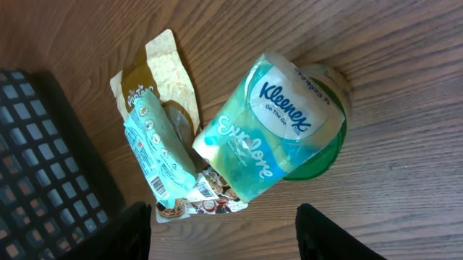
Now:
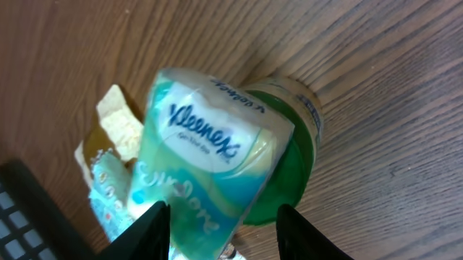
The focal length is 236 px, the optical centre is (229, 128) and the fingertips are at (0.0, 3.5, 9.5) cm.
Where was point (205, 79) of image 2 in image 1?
[291, 66]
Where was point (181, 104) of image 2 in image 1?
[273, 83]
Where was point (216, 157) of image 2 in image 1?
[290, 128]
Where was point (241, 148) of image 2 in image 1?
[311, 127]
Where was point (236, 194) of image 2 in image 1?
[293, 157]
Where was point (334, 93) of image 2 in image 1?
[368, 92]
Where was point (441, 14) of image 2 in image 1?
out of view
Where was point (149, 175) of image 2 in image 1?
[226, 127]
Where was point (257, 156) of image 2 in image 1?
[320, 135]
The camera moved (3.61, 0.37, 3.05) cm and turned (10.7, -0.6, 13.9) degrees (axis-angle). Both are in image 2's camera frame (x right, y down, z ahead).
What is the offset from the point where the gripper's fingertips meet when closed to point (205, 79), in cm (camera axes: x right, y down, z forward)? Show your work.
Same point in image 1: (291, 66)
Lens distortion: small
With the camera's turn undone = (291, 66) rotated by (-10.7, 0.6, -13.9) degrees = (280, 98)
Parallax in x = 280 - 205 = 75 px
Pixels from centre = 280 - 229 = 51 px
Depth = (focal length * move right - pixels from centre * move ahead) / parallax = (236 * 3.61 - 51 * 3.05) / 75 = (851.96 - 155.55) / 75 = 696.41 / 75 = 9.3 cm
Right of the camera = (x - centre x) * depth / focal length = (205 - 229) * 9.3 / 236 = -0.9 cm
Down from the camera = (y - centre y) * depth / focal length = (79 - 128) * 9.3 / 236 = -1.9 cm
Offset = (right, down, depth) - fingertips = (-0.9, -1.9, 9.3) - (0.0, 3.5, 9.5) = (-0.9, -5.4, -0.2) cm
Between the fingers? no
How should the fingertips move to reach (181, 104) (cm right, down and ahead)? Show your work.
Same point in image 1: (273, 83)
Lens distortion: small
With the camera's turn undone = (273, 83) rotated by (-10.7, 0.6, -13.9) degrees = (268, 118)
Parallax in x = 268 - 181 = 87 px
Pixels from centre = 268 - 229 = 39 px
Depth = (focal length * move right - pixels from centre * move ahead) / parallax = (236 * 3.61 - 39 * 3.05) / 87 = (851.96 - 118.95) / 87 = 733.01 / 87 = 8.4 cm
Right of the camera = (x - centre x) * depth / focal length = (181 - 229) * 8.4 / 236 = -1.7 cm
Down from the camera = (y - centre y) * depth / focal length = (104 - 128) * 8.4 / 236 = -0.9 cm
Offset = (right, down, depth) - fingertips = (-1.7, -0.9, 8.4) - (0.0, 3.5, 9.5) = (-1.7, -4.4, -1.1) cm
Between the fingers? no
